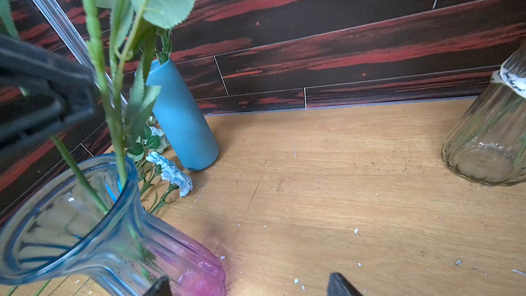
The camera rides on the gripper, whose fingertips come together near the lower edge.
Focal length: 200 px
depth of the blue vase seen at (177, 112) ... 39 centimetres
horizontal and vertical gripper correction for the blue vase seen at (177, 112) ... left by 14 centimetres; up by 1 centimetre
